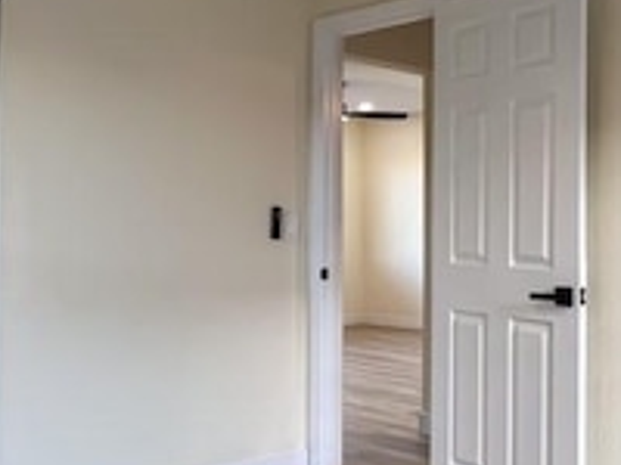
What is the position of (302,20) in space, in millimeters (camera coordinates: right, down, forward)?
(-29, -1022, 3830)

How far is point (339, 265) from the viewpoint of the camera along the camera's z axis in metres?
3.90

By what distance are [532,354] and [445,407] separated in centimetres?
52

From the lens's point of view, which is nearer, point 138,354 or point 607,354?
point 607,354

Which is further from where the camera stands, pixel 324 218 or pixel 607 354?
pixel 324 218

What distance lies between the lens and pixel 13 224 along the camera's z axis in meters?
2.96

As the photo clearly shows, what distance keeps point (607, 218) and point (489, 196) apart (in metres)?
0.46

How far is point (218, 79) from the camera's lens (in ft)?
11.6

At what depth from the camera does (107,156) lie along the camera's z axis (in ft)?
10.5

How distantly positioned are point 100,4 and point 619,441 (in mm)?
2508

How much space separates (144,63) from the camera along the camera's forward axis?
3.29 metres

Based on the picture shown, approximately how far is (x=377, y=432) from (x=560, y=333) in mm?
2116

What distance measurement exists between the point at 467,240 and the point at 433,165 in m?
0.37

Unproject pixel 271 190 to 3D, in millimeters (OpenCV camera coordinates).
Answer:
(-172, -200, 3749)

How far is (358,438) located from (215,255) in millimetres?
1583

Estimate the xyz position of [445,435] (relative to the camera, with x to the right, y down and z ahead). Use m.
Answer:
(0.55, 0.81, 3.24)

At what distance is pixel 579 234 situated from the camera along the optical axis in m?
2.69

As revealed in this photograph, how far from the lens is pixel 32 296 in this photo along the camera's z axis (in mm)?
3015

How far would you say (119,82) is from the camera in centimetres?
322

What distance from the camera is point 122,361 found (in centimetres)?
327
